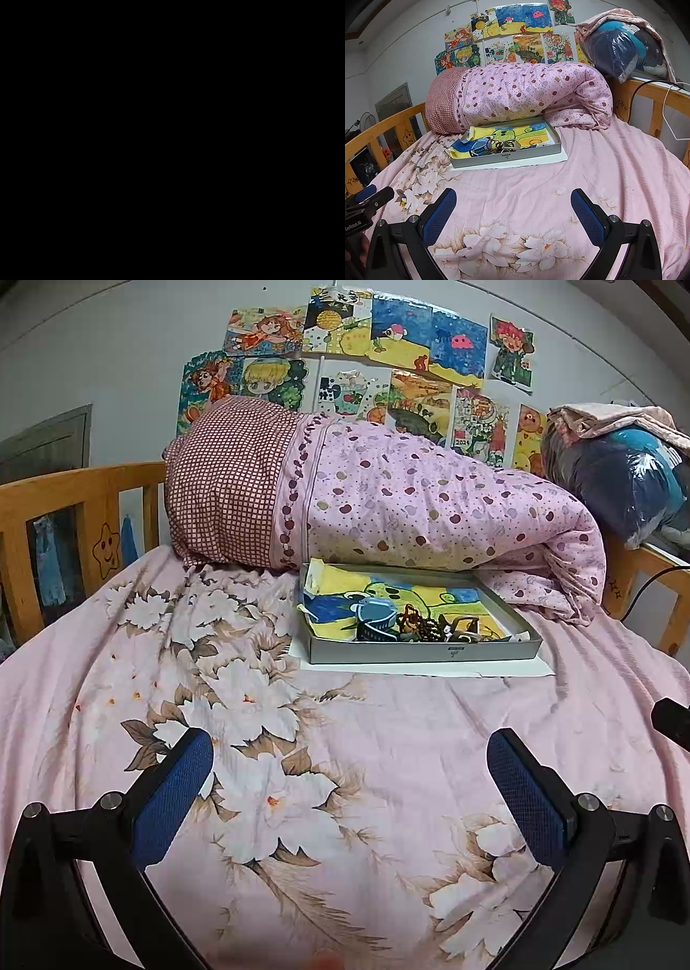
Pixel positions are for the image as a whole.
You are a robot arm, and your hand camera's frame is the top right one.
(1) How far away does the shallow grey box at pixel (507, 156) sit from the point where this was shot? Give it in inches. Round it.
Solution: 15 inches
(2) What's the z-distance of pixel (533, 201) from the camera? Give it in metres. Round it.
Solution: 0.25 metres
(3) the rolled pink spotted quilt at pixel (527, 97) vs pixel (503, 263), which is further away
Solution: the rolled pink spotted quilt at pixel (527, 97)
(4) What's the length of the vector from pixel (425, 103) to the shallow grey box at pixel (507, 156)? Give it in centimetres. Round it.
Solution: 60 centimetres
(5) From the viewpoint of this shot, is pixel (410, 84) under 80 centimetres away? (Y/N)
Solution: N
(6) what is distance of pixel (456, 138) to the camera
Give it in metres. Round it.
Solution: 0.63 metres
